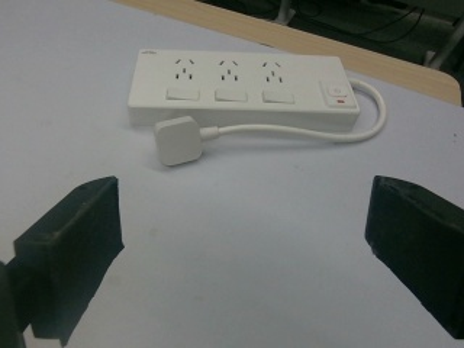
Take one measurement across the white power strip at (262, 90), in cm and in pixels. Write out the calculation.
True span ≈ 20.7 cm
Endpoints: (133, 86), (353, 94)
Apparent span = √((353 − 133)² + (94 − 86)²) = 220 px
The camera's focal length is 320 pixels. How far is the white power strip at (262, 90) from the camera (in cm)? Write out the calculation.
Depth = focal length × true span / apparent span = 320 × 20.7 / 220 = 30.1 cm
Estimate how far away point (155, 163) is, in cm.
27.2
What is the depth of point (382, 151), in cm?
29.4
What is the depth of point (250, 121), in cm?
29.2
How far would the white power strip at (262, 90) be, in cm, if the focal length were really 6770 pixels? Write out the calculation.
Depth = focal length × true span / apparent span = 6770 × 20.7 / 220 = 637.0 cm
